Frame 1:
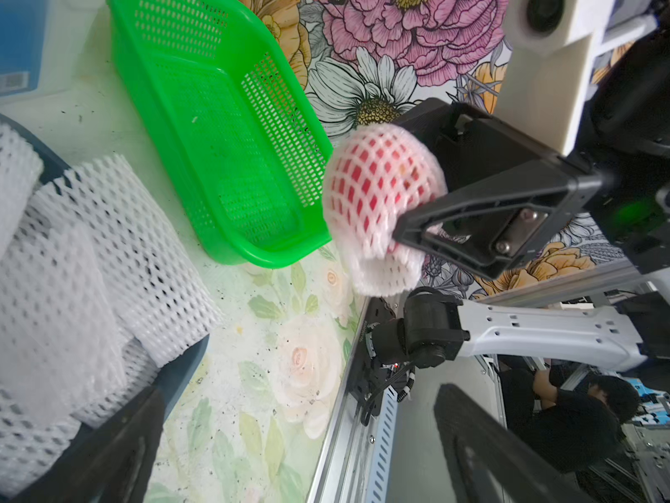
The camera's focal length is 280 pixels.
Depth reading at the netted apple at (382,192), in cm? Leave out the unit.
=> 14.7
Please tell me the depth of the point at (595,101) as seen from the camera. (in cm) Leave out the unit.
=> 21.0
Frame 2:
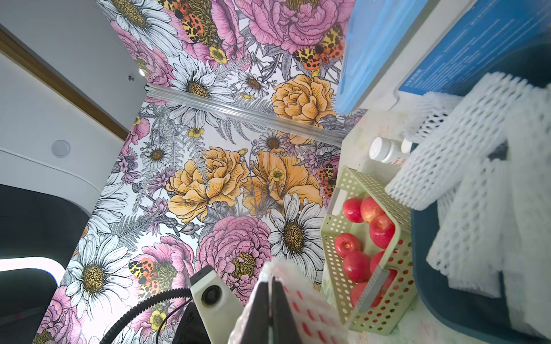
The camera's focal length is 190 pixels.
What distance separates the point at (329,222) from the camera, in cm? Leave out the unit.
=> 56.9
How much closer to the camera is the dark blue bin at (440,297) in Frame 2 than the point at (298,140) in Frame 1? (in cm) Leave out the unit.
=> 24.7
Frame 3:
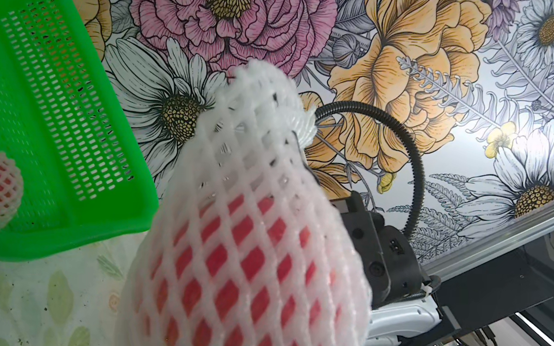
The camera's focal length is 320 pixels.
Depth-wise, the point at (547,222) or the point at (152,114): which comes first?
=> point at (152,114)
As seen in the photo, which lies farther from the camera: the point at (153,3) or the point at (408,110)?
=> point at (408,110)
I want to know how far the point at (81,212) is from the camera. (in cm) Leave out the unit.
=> 36.1
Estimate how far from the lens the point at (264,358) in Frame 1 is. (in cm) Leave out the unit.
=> 33.3
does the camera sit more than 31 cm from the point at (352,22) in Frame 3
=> yes
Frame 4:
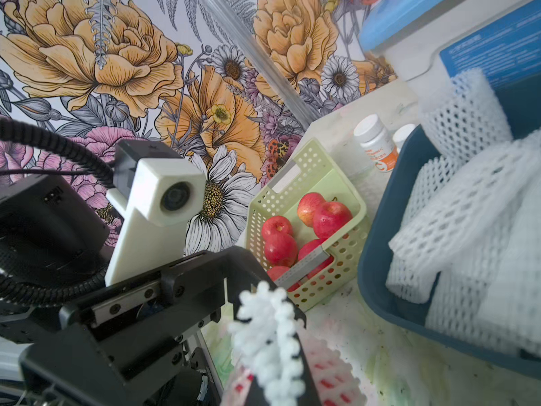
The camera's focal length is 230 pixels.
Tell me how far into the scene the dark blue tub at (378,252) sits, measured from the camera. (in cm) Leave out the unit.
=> 22.5
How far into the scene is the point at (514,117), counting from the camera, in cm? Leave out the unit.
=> 22.8
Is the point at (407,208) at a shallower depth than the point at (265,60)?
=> yes
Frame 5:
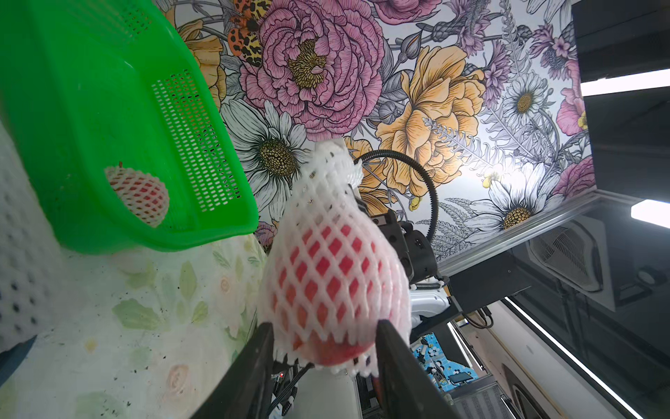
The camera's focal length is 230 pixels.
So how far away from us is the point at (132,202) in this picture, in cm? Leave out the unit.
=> 21.5
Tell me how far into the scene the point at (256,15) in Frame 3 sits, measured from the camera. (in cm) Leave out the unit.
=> 57.7
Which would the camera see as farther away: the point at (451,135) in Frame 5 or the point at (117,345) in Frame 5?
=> point at (451,135) in Frame 5
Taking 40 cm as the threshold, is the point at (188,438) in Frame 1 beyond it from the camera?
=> no
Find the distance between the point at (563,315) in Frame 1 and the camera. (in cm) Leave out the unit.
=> 41.8
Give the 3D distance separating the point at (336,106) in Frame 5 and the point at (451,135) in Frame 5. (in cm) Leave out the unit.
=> 32.2
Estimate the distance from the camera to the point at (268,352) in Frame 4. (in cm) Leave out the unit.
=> 7.5
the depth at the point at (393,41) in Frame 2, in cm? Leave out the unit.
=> 20.5
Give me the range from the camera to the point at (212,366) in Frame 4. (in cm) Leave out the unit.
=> 41.1
